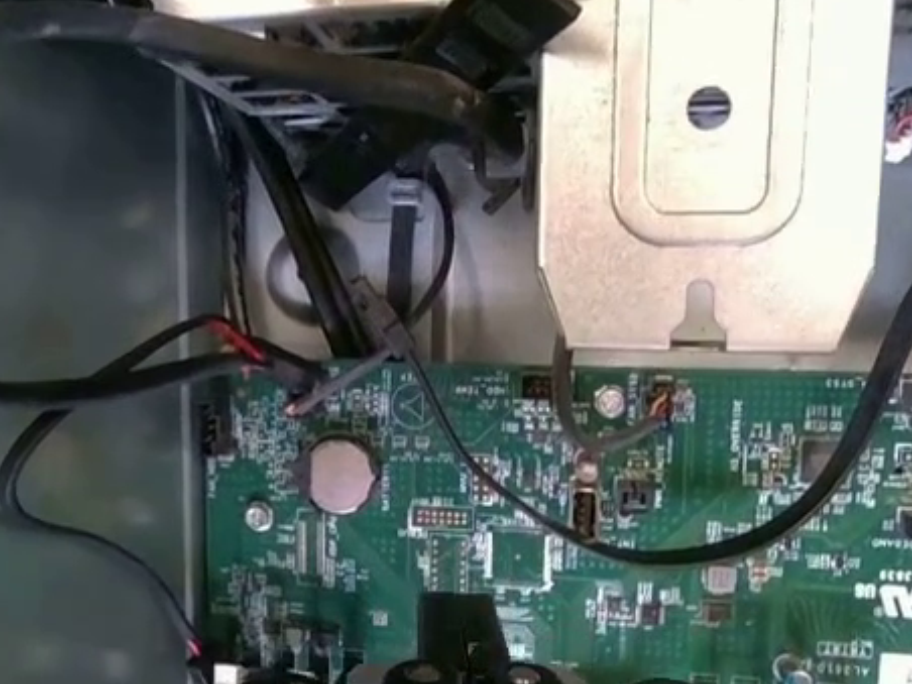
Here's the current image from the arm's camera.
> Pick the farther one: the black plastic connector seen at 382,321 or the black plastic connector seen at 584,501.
The black plastic connector seen at 584,501.
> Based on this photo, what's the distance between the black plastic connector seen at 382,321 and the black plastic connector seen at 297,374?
2.9 cm.
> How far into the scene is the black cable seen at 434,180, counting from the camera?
21.8 cm.
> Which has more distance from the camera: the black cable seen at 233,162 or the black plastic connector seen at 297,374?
The black cable.
